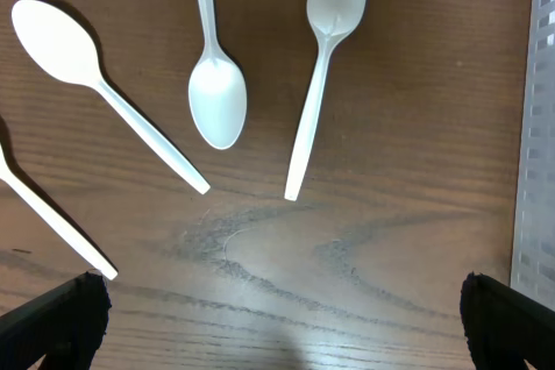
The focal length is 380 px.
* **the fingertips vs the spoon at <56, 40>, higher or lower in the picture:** lower
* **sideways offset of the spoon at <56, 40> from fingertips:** left: 14.6 cm
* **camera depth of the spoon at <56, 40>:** 24.5 cm
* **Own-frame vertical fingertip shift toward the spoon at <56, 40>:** up
